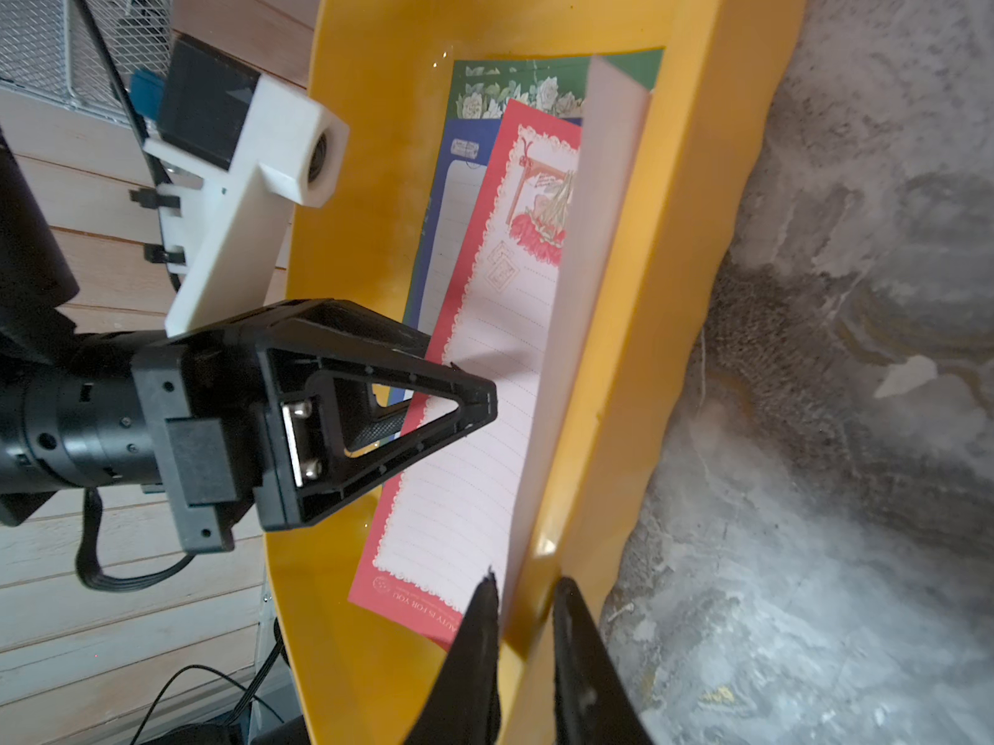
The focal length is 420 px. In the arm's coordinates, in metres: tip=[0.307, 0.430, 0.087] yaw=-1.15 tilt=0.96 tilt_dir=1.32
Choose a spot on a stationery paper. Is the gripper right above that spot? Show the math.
Stationery paper: at (438, 541)
Spot straight below the gripper: (680, 539)
Offset right in the picture ≈ -0.093 m
Offset up in the picture ≈ -0.015 m
Picture right, in the arm's axes = (cos(yaw), sin(yaw)) = (cos(-1.15), sin(-1.15)) = (0.408, -0.913)
Picture up, in the arm's axes = (-sin(yaw), cos(yaw)) = (0.913, 0.408)
Move = offset right * picture right + offset up * picture up = -0.093 * (0.408, -0.913) + (-0.015) * (0.913, 0.408) = (-0.052, 0.079) m
Target = tip + move = (0.307, 0.430) + (-0.052, 0.079) = (0.255, 0.509) m
Distance to move = sqrt((-0.052)^2 + 0.079^2) = 0.095 m
Lined up (within 0.02 m)? 0.095 >= 0.02, so no
